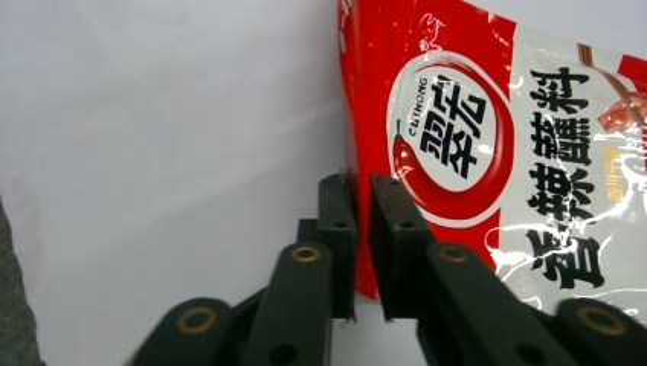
depth reading for the surface at (449, 44) (millimeters): 160
depth reading for the surface at (496, 139) (millimeters): 146
depth reading for the surface at (432, 185) (millimeters): 133
depth reading for the surface at (180, 221) (millimeters): 117
depth reading for the surface at (52, 99) (millimeters): 126
